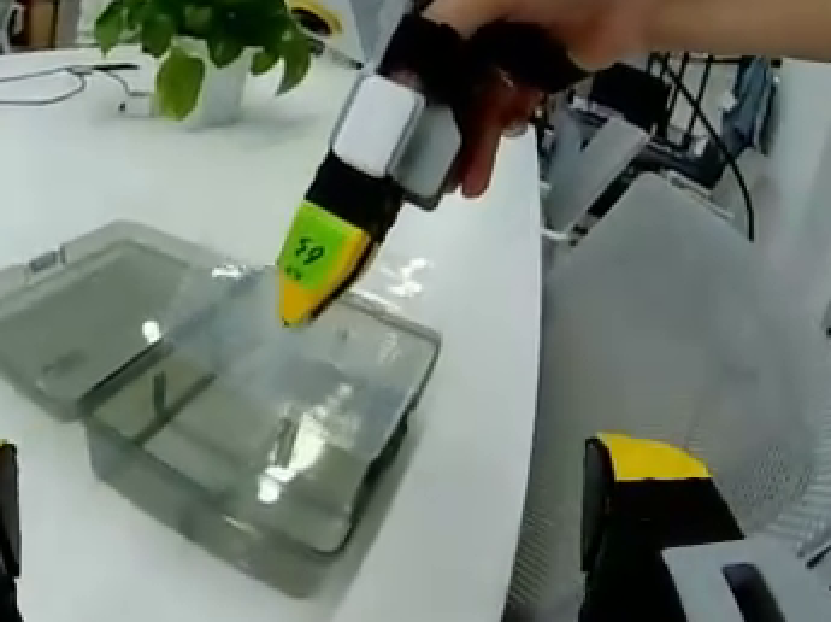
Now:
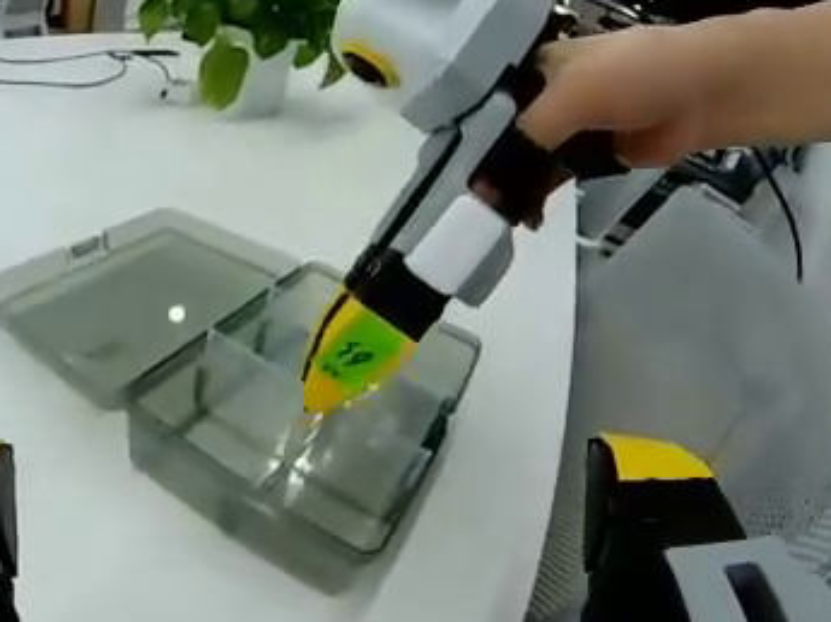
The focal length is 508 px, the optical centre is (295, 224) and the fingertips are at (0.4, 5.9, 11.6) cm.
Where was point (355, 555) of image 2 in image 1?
[316, 556]
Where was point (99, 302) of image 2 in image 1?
[58, 316]
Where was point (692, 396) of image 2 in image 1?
[667, 381]
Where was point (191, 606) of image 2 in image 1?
[159, 613]
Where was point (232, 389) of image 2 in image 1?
[189, 396]
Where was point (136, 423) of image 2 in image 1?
[94, 434]
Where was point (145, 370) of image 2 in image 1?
[100, 380]
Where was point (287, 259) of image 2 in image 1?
[242, 266]
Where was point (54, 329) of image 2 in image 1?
[13, 344]
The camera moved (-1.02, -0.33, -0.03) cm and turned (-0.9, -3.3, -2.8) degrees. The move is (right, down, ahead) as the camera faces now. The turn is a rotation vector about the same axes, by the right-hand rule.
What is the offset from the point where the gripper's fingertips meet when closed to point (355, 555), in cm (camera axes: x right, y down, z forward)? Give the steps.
Same point in image 1: (316, 556)
Lens distortion: too large to triangulate
Depth ≈ 14.2 cm
Right of the camera ≈ 2.0 cm
Down from the camera ≈ 11.0 cm
From the fingertips = (right, down, depth) - fingertips = (2.0, 11.0, 14.2) - (0.4, 5.9, 11.6) = (1.6, 5.1, 2.6) cm
If I closed now, would that point be between the fingertips? no
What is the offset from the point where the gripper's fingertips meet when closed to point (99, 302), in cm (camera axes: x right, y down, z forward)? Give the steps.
Same point in image 1: (58, 316)
Lens distortion: too large to triangulate
Depth ≈ 25.9 cm
Right of the camera ≈ -10.6 cm
Down from the camera ≈ 4.2 cm
From the fingertips = (right, down, depth) - fingertips = (-10.6, 4.2, 25.9) - (0.4, 5.9, 11.6) = (-11.0, -1.7, 14.3) cm
If I closed now, would that point be between the fingertips? no
